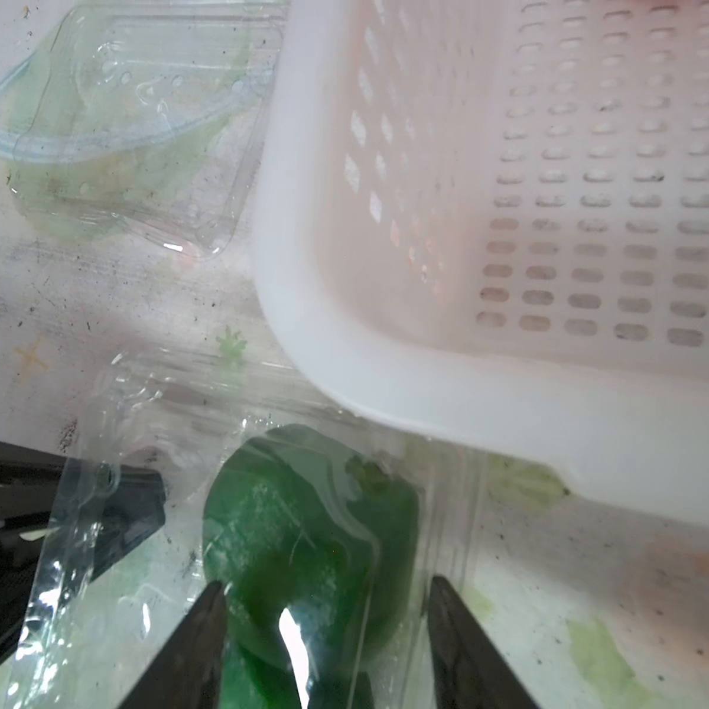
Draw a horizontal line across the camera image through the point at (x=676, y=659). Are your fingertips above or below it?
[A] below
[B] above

[B] above

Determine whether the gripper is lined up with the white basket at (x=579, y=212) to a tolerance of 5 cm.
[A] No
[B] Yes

[A] No

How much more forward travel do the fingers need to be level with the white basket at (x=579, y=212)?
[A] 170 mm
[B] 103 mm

[B] 103 mm

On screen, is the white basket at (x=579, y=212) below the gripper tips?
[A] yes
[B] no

[B] no

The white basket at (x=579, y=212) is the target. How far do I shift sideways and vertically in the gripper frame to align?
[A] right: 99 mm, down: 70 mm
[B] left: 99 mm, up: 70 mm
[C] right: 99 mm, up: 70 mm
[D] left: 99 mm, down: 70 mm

[C] right: 99 mm, up: 70 mm

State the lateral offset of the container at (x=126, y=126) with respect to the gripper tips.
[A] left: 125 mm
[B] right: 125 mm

[A] left: 125 mm

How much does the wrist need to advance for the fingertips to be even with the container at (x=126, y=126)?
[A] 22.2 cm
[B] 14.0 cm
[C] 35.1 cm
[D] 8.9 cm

[A] 22.2 cm

